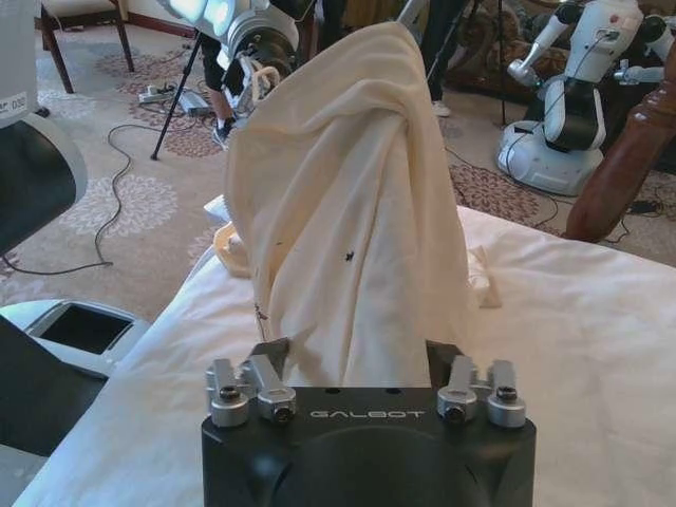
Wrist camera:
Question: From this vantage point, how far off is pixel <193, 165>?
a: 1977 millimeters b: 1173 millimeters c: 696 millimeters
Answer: a

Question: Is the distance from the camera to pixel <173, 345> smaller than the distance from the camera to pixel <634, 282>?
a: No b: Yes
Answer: b

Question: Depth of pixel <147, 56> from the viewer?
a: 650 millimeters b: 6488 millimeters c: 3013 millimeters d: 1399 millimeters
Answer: c

